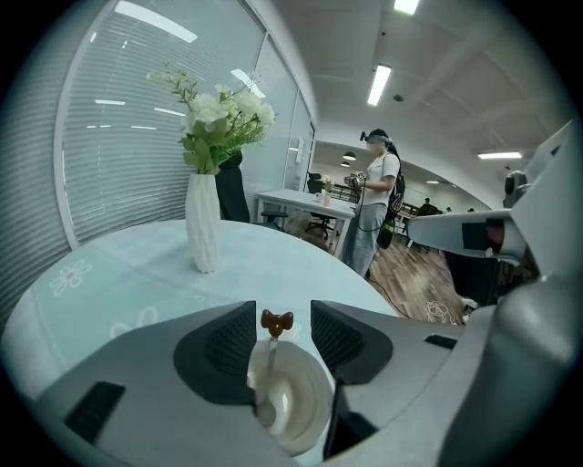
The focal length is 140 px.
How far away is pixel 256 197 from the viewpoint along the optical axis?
142.6 centimetres

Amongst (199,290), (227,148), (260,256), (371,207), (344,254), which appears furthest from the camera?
(344,254)

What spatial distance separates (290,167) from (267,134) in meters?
1.013

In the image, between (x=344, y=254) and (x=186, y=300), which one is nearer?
(x=186, y=300)

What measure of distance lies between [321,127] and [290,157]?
246.0cm

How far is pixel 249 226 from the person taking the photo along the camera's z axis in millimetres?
571

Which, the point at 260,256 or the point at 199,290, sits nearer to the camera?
the point at 199,290

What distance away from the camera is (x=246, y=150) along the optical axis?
1.029m

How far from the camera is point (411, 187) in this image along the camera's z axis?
333.4cm

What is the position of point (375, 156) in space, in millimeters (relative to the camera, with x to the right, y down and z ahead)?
(807, -725, 1063)

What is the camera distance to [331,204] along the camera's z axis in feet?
4.630

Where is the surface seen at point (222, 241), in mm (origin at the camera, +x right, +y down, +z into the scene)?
(-216, 24, 420)

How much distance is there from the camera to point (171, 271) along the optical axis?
25.4cm

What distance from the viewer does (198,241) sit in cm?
23.9

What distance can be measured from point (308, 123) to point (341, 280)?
132.75 inches

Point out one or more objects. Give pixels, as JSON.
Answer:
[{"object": "thin spoon", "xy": [272, 343]}, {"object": "white cup", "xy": [294, 401]}]

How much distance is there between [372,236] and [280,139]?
1576 millimetres

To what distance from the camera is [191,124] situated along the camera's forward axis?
0.472ft
